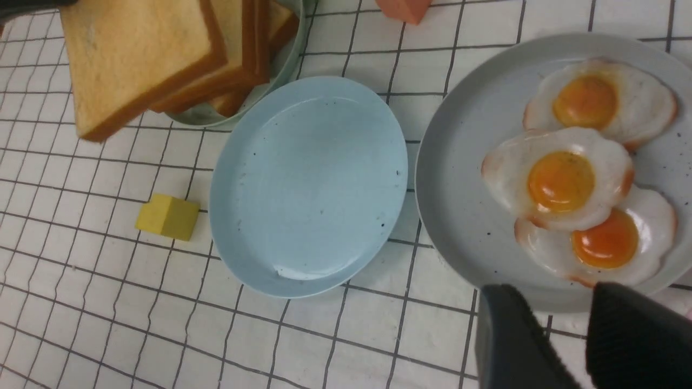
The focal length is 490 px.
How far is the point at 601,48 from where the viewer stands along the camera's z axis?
325mm

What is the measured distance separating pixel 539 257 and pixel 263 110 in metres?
0.27

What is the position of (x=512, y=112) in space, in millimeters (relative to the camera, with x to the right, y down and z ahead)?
(111, -65, 350)

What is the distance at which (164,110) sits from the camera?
1.533 feet

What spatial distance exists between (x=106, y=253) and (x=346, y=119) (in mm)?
293

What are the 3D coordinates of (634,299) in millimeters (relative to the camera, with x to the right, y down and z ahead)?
(54, 19, 96)

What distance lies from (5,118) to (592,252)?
0.74m

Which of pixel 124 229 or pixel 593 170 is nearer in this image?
pixel 593 170

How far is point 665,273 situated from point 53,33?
760mm

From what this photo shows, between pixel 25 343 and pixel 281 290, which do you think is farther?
pixel 25 343

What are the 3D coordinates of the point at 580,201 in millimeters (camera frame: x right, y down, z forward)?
(134, -1, 295)

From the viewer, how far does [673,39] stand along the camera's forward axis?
0.32m

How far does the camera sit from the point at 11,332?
547mm

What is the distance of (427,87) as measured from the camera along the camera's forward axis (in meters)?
0.39

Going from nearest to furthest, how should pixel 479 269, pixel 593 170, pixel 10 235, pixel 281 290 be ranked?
1. pixel 593 170
2. pixel 479 269
3. pixel 281 290
4. pixel 10 235

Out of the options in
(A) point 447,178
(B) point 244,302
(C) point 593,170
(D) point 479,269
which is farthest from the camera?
(B) point 244,302

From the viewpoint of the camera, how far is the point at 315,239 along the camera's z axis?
39.6cm

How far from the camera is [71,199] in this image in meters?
0.56

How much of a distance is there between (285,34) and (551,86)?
0.24m

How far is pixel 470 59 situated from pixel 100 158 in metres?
0.42

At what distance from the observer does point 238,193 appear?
0.45m

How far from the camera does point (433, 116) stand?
0.35 m
